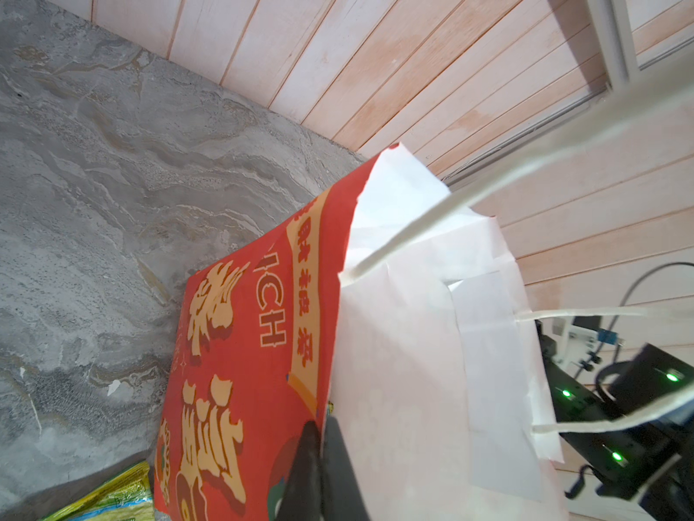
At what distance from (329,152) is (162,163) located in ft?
0.977

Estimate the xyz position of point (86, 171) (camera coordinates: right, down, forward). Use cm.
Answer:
(-25.9, -8.2, 26.7)

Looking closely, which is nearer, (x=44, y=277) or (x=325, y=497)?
(x=325, y=497)

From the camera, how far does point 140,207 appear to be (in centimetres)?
29.2

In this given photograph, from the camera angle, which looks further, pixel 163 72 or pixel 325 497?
pixel 163 72

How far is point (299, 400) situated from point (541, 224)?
2.290 feet

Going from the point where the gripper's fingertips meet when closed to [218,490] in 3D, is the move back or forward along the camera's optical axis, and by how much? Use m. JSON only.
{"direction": "forward", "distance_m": 0.027}

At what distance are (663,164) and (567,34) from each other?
0.851 feet

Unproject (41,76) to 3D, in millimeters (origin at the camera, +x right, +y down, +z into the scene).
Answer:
(-300, -169, 263)

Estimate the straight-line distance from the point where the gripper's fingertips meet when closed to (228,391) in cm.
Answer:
5.1

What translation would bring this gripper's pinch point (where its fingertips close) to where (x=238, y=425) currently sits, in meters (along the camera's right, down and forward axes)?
(-0.033, 0.007, 0.017)

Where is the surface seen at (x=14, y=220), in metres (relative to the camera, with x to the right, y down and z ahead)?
(-0.281, -0.032, 0.221)

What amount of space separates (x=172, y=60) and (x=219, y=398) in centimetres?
42.4

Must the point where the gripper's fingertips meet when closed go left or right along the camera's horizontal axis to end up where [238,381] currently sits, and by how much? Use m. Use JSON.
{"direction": "left", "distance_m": 0.036}

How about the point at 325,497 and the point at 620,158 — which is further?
the point at 620,158

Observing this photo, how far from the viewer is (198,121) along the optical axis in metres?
0.370

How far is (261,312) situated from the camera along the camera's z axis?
11.1 cm

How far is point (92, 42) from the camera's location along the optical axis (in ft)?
1.002

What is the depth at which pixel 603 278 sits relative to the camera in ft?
1.869

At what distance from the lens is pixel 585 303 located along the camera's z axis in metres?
0.582

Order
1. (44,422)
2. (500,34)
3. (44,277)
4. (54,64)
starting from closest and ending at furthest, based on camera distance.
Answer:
(44,422) → (44,277) → (54,64) → (500,34)

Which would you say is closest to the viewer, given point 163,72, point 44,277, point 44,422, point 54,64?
point 44,422

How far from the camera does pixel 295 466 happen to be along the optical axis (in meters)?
0.071

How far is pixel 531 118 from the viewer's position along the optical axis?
622 millimetres

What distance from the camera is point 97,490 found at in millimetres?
206

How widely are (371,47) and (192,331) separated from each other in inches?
16.59

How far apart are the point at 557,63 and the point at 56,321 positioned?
73.5 cm
